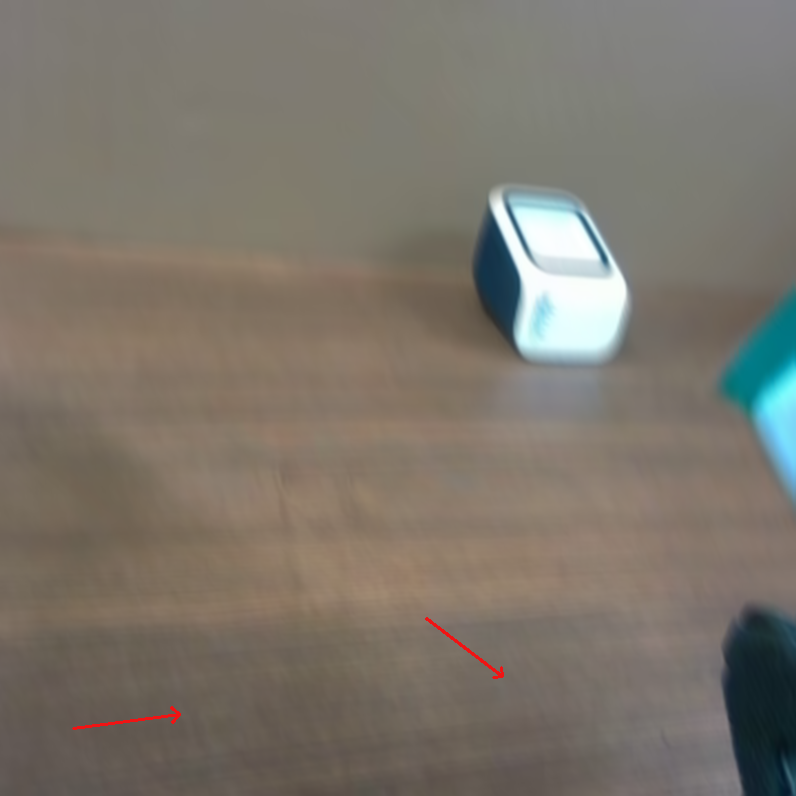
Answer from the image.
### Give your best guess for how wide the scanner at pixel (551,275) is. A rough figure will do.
Probably around 0.11 metres.

